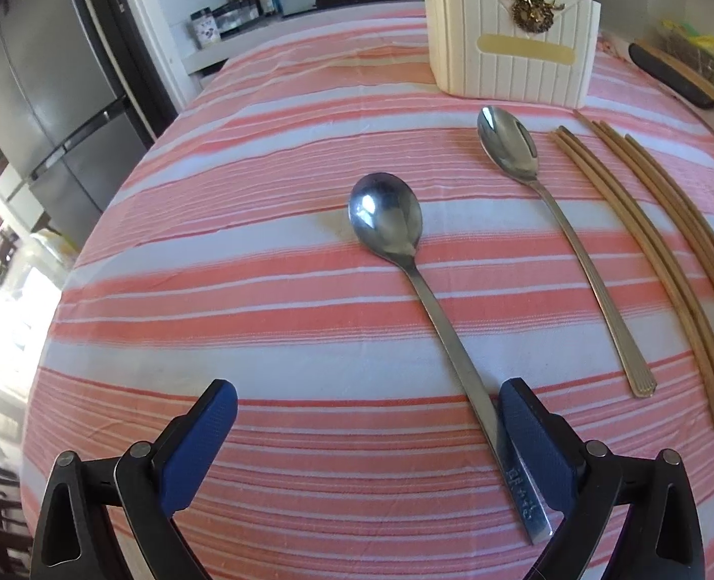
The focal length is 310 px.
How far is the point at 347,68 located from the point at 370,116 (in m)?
0.155

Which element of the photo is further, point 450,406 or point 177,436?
point 450,406

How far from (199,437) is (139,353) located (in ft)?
0.329

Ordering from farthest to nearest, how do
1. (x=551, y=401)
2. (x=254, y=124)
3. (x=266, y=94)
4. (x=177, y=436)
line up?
(x=266, y=94), (x=254, y=124), (x=551, y=401), (x=177, y=436)

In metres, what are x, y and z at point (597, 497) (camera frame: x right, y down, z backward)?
(0.052, 0.045, -0.041)

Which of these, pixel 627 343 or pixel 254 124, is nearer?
pixel 627 343

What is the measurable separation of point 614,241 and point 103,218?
0.438 metres

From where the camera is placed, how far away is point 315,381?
0.120 metres

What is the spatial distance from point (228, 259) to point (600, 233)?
0.213 m

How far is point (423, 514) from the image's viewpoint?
0.086 meters

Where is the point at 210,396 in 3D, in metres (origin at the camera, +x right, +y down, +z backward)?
(-0.049, 0.035, -0.092)

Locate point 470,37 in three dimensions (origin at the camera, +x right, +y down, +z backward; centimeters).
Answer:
(9.2, -21.1, -18.3)

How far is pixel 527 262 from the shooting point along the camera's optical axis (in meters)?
0.133

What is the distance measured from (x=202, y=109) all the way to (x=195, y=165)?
0.628 feet

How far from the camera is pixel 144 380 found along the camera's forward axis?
133 millimetres

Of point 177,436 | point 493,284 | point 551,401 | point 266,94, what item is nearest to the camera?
point 177,436

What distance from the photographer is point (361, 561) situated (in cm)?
7.9

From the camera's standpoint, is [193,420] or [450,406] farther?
[450,406]

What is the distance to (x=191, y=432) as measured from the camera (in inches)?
2.92

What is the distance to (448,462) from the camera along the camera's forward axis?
0.095 meters

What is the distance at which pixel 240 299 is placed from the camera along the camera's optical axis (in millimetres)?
150

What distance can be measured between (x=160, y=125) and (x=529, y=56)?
2.656 ft

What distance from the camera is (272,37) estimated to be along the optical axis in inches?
19.43
